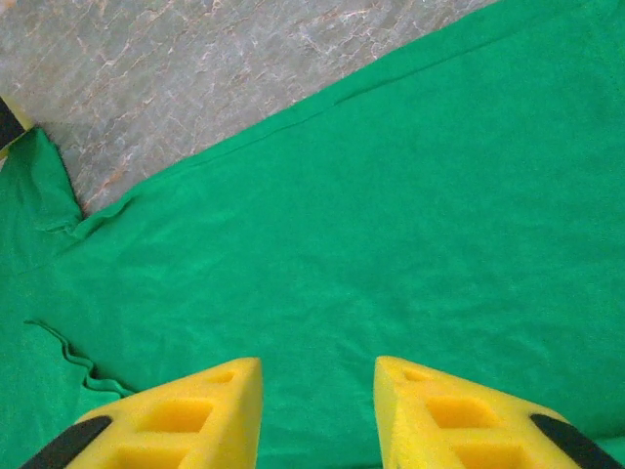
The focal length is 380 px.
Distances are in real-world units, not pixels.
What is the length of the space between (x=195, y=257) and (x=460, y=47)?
20.8 cm

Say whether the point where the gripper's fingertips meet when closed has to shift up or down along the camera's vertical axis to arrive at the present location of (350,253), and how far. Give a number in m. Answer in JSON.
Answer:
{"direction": "up", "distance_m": 0.023}

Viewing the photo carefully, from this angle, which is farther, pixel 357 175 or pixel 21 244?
pixel 21 244

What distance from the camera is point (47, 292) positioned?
1.094 feet

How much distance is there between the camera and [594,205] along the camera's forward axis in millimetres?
170

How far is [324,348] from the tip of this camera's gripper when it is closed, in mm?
128

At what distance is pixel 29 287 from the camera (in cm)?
34.6

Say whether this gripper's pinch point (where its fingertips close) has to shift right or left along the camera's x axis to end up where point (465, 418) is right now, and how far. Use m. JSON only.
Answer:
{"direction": "right", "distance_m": 0.028}

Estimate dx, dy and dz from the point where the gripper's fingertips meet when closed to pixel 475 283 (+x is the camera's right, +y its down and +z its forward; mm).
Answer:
(78, -9, 95)

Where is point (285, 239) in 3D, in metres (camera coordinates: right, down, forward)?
(-0.019, 0.005, 0.236)

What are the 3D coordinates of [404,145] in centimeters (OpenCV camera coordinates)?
(4.9, -4.8, 21.0)

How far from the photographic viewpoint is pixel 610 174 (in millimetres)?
168

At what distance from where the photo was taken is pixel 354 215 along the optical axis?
21.8 centimetres

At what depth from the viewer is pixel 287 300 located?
0.758 feet

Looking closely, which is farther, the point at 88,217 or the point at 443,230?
the point at 88,217

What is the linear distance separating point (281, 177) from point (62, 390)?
0.26 m

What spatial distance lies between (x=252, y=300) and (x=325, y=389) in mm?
70

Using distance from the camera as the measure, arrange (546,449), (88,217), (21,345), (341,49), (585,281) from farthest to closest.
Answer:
(21,345) > (88,217) > (341,49) > (585,281) > (546,449)

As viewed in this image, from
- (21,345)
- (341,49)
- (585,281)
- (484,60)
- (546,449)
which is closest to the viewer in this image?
(546,449)

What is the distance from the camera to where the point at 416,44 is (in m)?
0.21

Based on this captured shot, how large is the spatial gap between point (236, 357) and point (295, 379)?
4.3 cm

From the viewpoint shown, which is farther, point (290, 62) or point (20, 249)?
point (20, 249)

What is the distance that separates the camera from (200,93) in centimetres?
28.2

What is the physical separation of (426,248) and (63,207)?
12.25 inches

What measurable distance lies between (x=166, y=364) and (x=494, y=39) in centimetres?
28.4

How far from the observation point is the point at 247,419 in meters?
0.08

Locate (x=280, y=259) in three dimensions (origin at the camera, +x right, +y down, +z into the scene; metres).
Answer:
(-0.022, 0.017, 0.236)
